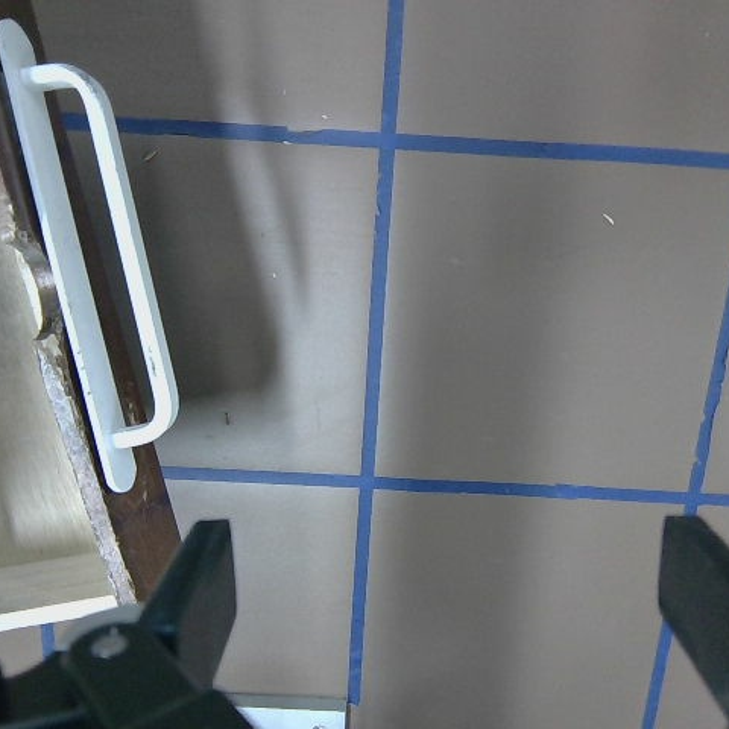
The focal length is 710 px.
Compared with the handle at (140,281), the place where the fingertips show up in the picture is lower.
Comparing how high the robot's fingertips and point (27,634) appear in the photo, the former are higher.
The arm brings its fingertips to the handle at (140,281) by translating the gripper 4.9 inches to the left, 1.6 inches up and 6.2 inches forward.
